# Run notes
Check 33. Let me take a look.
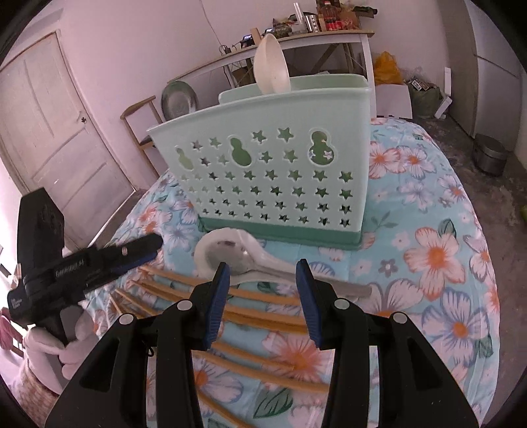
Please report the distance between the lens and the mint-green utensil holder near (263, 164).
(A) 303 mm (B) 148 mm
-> B
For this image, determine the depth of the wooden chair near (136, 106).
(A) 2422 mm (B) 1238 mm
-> B
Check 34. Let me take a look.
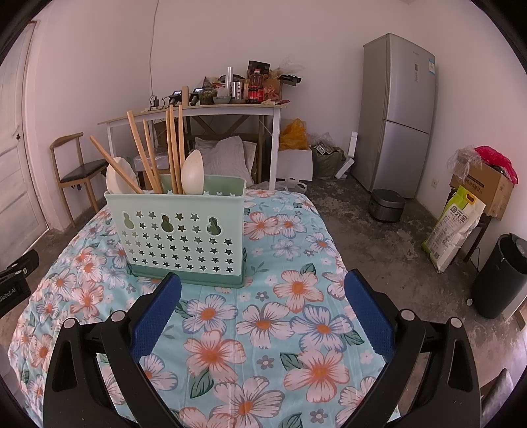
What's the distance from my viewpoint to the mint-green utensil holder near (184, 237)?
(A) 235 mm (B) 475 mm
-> A
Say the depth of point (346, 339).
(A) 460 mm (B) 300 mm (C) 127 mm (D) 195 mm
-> D
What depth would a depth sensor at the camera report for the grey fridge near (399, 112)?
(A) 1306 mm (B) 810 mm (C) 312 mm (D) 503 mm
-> A
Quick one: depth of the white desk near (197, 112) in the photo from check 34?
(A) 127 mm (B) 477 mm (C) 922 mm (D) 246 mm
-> C
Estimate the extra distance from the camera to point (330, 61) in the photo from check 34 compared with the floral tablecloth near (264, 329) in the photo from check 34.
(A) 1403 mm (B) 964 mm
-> A
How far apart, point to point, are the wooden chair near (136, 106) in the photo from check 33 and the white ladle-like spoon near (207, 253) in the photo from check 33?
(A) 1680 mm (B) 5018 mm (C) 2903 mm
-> A
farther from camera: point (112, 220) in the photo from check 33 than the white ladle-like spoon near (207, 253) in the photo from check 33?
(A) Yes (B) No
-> A
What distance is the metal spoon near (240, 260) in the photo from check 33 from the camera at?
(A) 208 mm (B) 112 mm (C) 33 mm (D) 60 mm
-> A
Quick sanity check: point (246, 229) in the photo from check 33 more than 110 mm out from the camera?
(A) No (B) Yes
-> B
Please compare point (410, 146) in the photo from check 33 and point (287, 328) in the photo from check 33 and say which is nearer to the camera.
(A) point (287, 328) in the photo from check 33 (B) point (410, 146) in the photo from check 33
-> A
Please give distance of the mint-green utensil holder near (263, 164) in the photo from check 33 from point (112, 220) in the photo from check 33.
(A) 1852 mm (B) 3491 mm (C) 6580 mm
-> A
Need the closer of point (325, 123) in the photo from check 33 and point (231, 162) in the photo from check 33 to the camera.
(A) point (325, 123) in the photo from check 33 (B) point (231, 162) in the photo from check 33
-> A
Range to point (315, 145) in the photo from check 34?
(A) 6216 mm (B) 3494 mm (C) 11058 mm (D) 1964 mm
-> D
